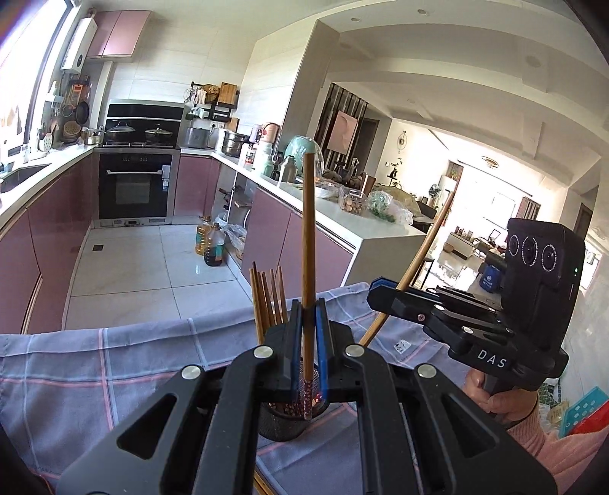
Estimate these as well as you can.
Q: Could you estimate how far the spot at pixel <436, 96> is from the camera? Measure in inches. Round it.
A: 96 inches
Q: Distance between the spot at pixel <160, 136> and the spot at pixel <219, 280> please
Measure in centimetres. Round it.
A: 151 centimetres
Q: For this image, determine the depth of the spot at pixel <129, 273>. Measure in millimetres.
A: 1308 millimetres
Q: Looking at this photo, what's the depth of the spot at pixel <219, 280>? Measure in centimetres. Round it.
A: 162 centimetres
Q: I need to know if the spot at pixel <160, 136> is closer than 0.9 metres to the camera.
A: No
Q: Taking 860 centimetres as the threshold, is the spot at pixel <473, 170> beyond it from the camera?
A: No
